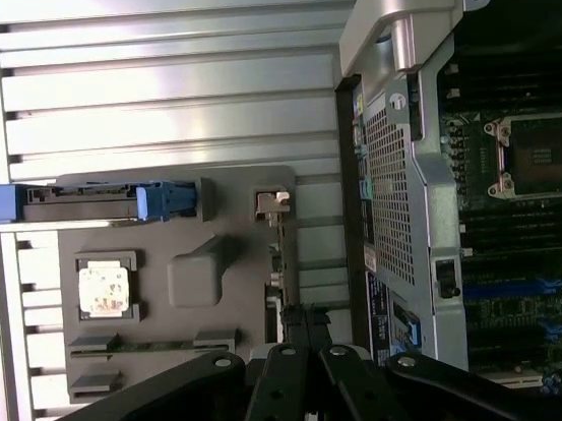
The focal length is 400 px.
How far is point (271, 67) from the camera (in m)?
0.369
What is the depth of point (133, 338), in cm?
36.8
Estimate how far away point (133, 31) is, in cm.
36.6
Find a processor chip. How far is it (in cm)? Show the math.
Position in the image: (104, 287)
Endpoints: (79, 292), (129, 292)
Apparent size = 129 - 79 = 50 px
Actual size ≈ 4.4 cm
Distance from the camera = focal length * actual size / apparent size = 400 * 4.4 / 50 = 35.2 cm
